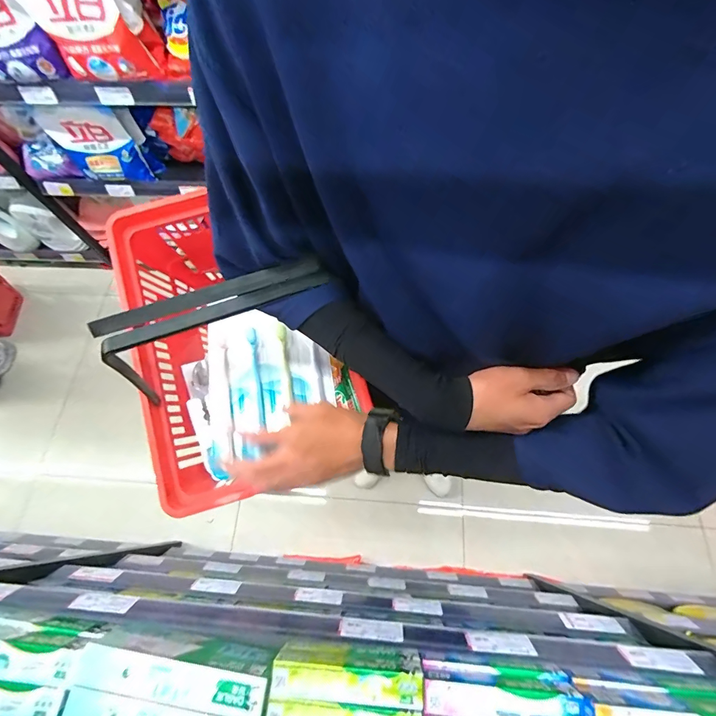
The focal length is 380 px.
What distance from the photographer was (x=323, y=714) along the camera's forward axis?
17.51 inches

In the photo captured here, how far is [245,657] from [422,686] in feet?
0.77

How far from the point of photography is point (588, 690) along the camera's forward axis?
0.46 metres

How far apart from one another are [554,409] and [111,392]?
152.1 cm

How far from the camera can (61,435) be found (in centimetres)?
131.7

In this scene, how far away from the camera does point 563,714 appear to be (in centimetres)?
44.0

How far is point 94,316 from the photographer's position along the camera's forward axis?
166.0 centimetres

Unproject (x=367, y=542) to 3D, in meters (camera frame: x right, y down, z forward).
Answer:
(0.042, 0.819, 1.675)

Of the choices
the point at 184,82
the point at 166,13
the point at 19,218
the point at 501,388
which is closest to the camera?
the point at 501,388

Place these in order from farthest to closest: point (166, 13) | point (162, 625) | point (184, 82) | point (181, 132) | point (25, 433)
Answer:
point (25, 433) > point (181, 132) > point (184, 82) > point (166, 13) > point (162, 625)

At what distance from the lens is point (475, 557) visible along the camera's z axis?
4.392ft

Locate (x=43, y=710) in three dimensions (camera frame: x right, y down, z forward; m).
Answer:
(-0.373, 0.419, 0.447)

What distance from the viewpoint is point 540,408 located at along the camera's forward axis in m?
0.34

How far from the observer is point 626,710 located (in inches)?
16.52

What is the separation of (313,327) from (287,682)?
1.428ft

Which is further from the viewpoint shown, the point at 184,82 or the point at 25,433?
the point at 25,433

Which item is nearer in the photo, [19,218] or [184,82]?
[184,82]

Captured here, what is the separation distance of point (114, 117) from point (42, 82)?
0.15m

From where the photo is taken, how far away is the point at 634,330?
0.25 meters

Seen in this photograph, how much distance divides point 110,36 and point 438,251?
1059 millimetres

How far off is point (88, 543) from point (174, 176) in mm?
1246

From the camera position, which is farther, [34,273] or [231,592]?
[34,273]

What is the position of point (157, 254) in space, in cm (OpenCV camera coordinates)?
(-32.2, -16.7, 60.7)
